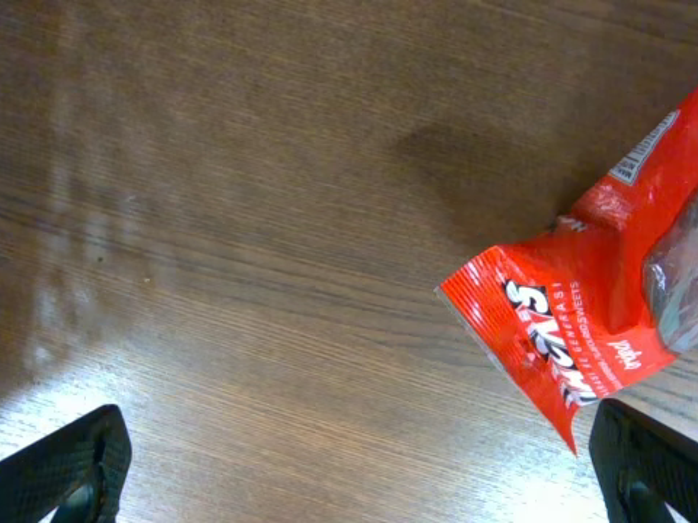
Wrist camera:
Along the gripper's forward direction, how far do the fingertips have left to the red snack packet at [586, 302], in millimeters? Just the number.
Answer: 86
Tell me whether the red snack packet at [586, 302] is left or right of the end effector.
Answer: right
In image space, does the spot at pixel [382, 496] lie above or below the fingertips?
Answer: below
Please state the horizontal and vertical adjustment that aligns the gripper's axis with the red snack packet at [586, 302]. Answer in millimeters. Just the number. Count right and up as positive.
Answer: (87, -21)
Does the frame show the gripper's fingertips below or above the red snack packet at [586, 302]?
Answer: below
